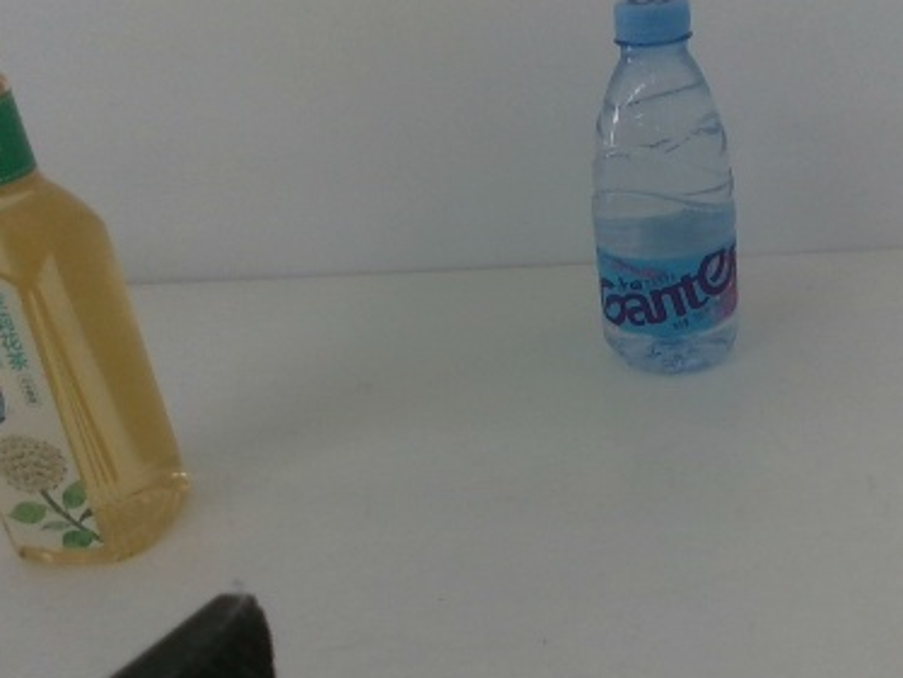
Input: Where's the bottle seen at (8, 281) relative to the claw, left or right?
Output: Left
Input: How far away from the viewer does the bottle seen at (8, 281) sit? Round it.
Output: 36 cm
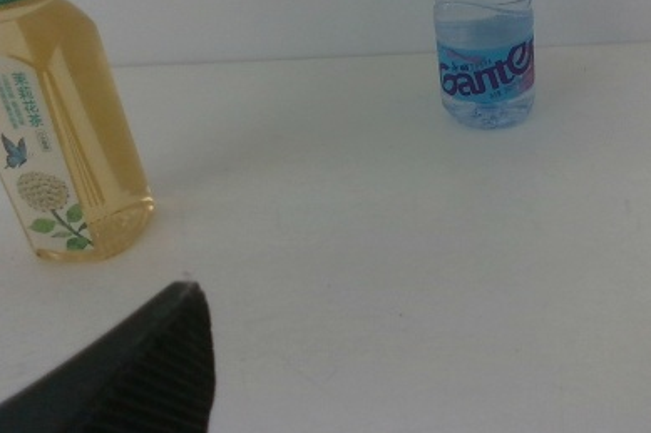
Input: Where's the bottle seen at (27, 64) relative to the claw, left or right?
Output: Left
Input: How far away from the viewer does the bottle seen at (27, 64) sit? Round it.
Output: 36 cm
